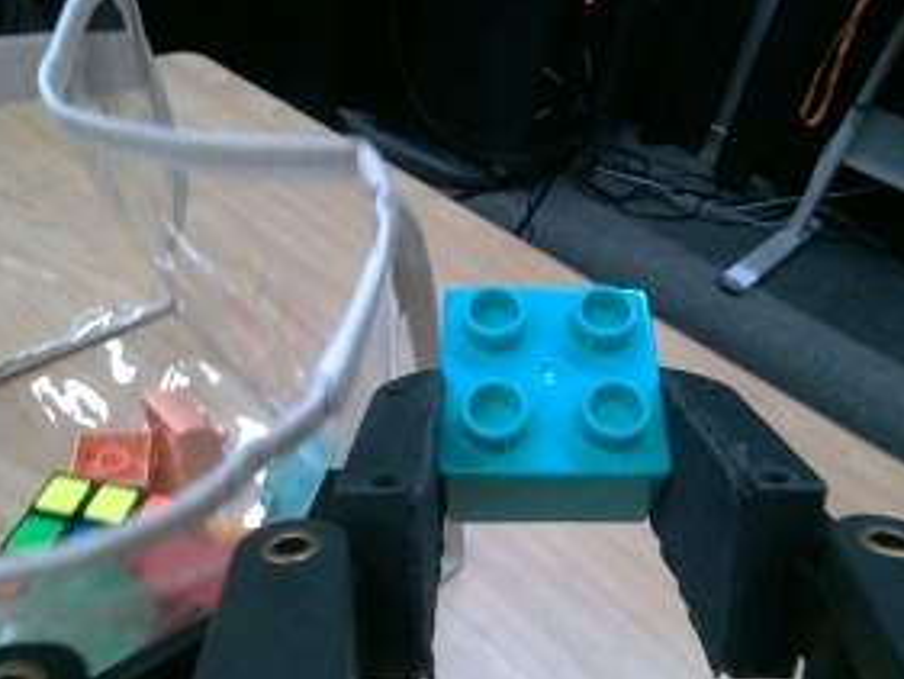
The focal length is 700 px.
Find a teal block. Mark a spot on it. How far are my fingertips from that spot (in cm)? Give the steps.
Where the fingertips would meet: pixel (546, 417), depth ≈ 11.2 cm
Teal block: pixel (554, 455), depth ≈ 8.3 cm
Ahead = object depth - fingertip depth = 8.3 - 11.2 = -2.9 cm
Right of the fingertips ≈ -0.1 cm
Down from the fingertips ≈ 0.3 cm
Total distance = sqrt(ahead^2 + right^2 + down^2) = sqrt((-2.9)^2 + (-0.1)^2 + 0.3^2) = 2.9 cm
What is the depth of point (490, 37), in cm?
154.9
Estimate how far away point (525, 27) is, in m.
1.520
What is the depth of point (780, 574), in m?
0.069
